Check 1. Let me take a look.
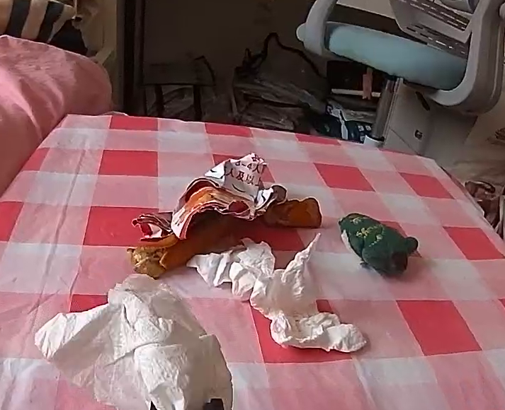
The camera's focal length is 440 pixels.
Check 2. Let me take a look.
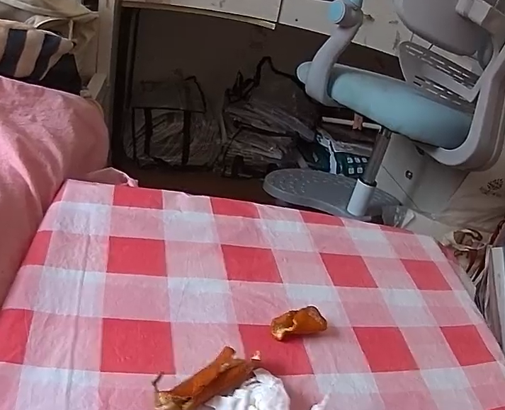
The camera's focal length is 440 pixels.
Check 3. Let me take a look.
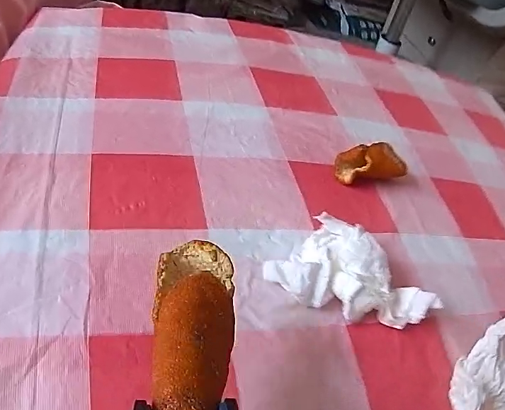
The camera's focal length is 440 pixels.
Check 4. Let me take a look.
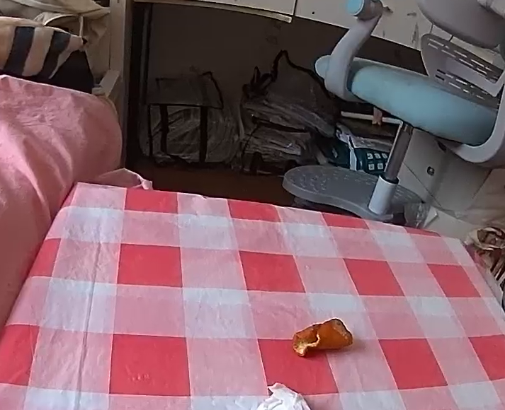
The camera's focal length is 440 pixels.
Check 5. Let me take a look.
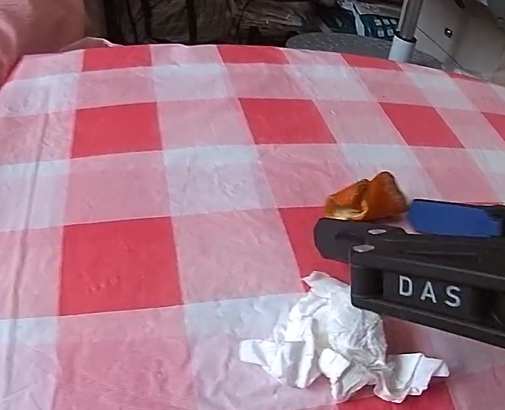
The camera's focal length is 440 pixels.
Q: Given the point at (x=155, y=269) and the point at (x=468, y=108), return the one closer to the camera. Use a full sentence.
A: Comparing the point at (x=155, y=269) with the point at (x=468, y=108), the nearer to the camera is the point at (x=155, y=269).
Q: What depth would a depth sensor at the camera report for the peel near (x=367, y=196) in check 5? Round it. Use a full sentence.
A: The estimated depth of the peel near (x=367, y=196) in check 5 from the camera is 9 inches.
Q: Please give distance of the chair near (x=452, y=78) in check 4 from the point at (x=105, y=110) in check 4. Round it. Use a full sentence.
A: The Euclidean distance from the chair near (x=452, y=78) in check 4 to the point at (x=105, y=110) in check 4 measures 24 inches.
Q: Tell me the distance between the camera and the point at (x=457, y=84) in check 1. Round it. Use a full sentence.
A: Seen from the camera, the point at (x=457, y=84) in check 1 lies at a depth of 30 inches.
